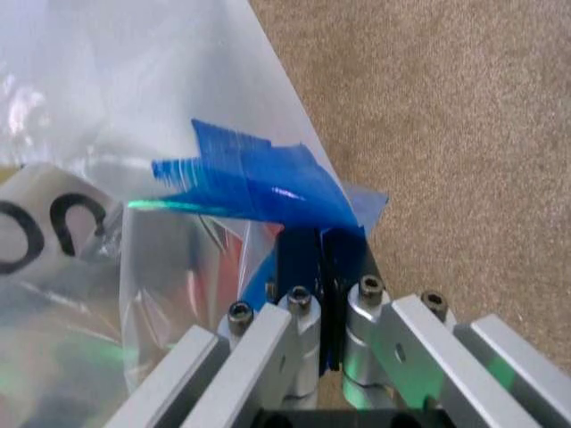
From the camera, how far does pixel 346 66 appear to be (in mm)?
395

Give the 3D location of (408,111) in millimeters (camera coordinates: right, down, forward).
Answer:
(159, -99, 363)

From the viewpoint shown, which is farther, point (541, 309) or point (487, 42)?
point (487, 42)

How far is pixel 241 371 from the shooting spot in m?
0.064

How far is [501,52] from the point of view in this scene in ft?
1.144

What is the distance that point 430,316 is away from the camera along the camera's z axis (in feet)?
0.244

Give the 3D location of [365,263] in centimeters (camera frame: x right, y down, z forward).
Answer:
(3.0, 1.3, 10.6)

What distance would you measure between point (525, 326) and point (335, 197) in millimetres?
289

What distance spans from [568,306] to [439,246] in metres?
0.121

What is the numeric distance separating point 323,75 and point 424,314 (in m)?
0.366

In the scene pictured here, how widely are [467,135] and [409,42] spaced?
0.120m

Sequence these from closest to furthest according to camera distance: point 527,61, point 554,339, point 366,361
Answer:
1. point 366,361
2. point 554,339
3. point 527,61

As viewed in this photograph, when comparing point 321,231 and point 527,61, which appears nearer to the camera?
point 321,231

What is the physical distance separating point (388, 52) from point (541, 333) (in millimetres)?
294

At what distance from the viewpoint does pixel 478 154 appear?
0.333 metres

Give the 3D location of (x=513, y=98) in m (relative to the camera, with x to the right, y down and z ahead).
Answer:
(0.272, -0.103, 0.335)

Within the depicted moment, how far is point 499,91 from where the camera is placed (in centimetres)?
34.0

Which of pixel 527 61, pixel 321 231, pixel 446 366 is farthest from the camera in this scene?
pixel 527 61

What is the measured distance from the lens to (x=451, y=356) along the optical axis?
6.4 centimetres

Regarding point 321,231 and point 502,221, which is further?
point 502,221

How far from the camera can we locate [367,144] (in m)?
0.368

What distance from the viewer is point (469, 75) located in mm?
352
